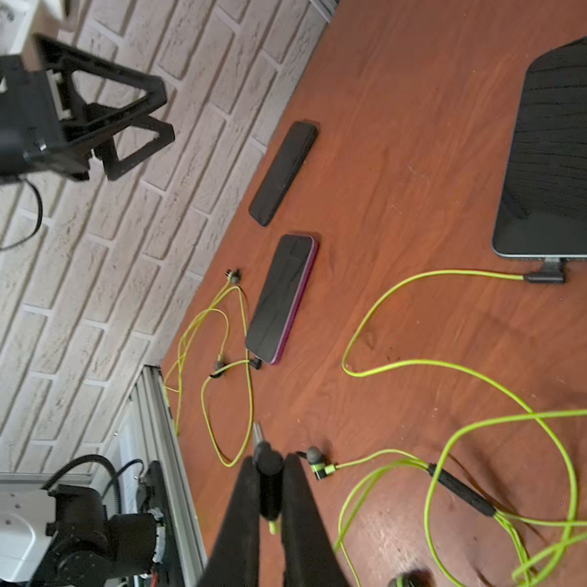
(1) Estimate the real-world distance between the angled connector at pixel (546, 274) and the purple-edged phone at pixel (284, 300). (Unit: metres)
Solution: 0.236 metres
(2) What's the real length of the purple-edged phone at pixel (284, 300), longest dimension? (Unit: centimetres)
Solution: 14.6 centimetres
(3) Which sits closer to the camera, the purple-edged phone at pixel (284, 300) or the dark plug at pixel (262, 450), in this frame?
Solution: the dark plug
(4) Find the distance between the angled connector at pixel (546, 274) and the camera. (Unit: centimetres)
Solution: 19.5 centimetres
